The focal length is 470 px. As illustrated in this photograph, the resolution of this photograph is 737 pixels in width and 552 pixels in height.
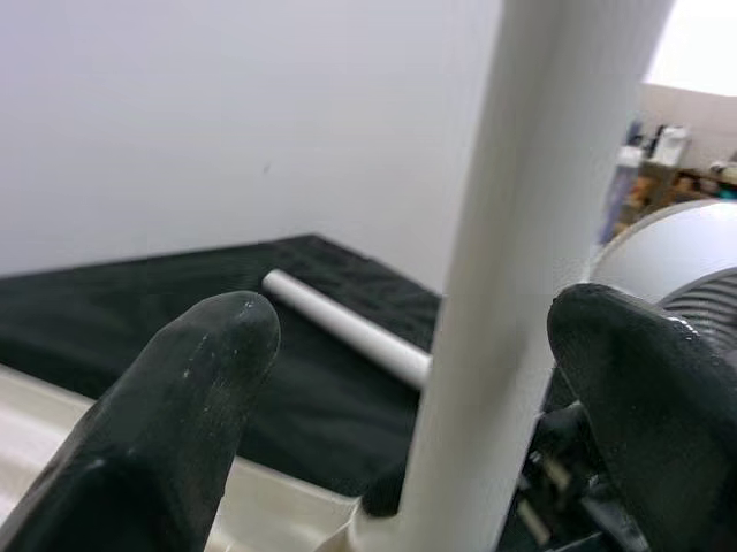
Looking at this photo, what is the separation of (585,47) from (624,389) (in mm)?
60

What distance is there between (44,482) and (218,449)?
0.85 inches

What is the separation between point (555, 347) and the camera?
95 mm

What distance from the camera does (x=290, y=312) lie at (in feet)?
1.80

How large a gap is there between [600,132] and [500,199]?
22 millimetres

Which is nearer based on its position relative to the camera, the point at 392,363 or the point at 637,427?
the point at 637,427

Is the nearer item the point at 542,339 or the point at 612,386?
the point at 612,386

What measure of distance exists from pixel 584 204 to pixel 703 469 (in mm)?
53

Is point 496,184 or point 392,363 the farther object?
point 392,363

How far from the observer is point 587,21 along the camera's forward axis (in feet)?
0.26

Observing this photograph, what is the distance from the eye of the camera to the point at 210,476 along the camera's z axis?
68mm

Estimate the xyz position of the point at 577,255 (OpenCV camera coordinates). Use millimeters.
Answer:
(44, -4, 100)

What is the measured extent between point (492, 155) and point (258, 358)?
0.06 m

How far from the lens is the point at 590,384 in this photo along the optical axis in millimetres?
86

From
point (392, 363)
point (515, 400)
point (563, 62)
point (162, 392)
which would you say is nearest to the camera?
point (162, 392)

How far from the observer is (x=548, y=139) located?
86mm

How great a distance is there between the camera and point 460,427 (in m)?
0.11

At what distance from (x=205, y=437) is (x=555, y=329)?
0.07 metres

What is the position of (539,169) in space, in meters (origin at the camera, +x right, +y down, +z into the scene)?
(0.032, -0.020, 0.088)

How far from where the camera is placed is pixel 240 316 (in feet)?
0.28

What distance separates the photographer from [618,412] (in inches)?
3.04

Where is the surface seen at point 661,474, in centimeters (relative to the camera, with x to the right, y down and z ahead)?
(4.2, 2.9, 6.8)

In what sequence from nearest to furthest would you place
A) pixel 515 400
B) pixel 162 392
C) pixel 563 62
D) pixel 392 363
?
pixel 162 392 < pixel 563 62 < pixel 515 400 < pixel 392 363
